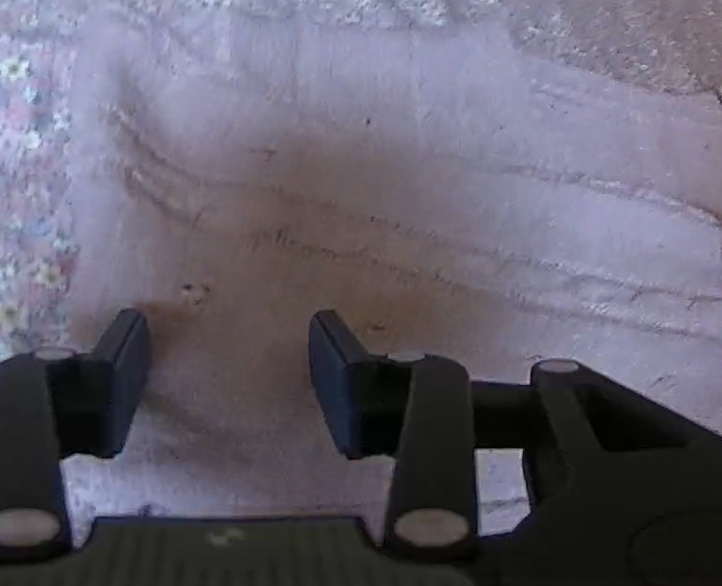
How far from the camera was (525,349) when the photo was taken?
22.1 cm

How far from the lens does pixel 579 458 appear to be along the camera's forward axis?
8.0 cm

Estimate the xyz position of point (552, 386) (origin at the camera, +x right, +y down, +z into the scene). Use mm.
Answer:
(28, 14, 101)

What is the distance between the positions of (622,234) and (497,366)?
0.308 ft

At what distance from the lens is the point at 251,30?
267 millimetres

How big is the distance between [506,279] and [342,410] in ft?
0.431

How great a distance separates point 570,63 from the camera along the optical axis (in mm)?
336

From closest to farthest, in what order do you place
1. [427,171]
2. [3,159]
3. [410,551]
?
[410,551]
[3,159]
[427,171]

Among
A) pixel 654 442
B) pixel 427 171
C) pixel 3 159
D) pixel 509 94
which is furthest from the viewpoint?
pixel 509 94

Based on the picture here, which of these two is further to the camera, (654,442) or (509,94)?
(509,94)

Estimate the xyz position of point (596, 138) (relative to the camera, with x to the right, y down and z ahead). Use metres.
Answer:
(0.108, -0.065, 0.301)

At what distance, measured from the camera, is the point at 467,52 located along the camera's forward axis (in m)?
0.304

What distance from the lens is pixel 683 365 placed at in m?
0.240

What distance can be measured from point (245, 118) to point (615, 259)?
5.85 inches

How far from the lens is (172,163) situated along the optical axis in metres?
0.218

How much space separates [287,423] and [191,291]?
0.047 m

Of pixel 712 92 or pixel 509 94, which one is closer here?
pixel 509 94

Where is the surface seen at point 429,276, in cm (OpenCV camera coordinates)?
(2.2, -0.5, 22.6)

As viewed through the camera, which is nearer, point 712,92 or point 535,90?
point 535,90

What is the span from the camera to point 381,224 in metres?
0.232

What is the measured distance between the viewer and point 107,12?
25.4 cm

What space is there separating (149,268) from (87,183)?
0.038 m

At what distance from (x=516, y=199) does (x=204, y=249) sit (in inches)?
4.72
